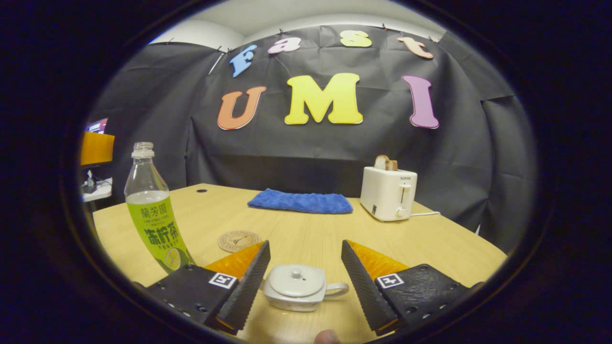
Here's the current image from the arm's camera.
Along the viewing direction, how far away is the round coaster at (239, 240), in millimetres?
~256 millimetres
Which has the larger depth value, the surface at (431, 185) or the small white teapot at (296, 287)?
The surface at (431, 185)
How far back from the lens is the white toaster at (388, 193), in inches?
~14.7 inches
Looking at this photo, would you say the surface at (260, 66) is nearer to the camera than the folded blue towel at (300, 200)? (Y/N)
N
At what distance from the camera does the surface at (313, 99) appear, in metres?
~0.624 metres
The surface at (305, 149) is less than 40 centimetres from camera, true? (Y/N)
N
